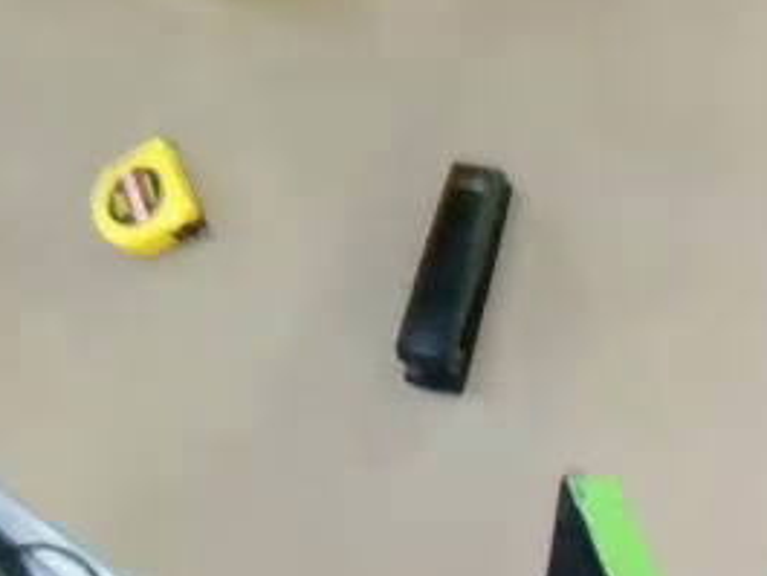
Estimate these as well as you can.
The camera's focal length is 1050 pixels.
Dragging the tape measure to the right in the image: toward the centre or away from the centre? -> Toward the centre
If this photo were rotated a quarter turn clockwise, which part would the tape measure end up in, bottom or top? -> Top
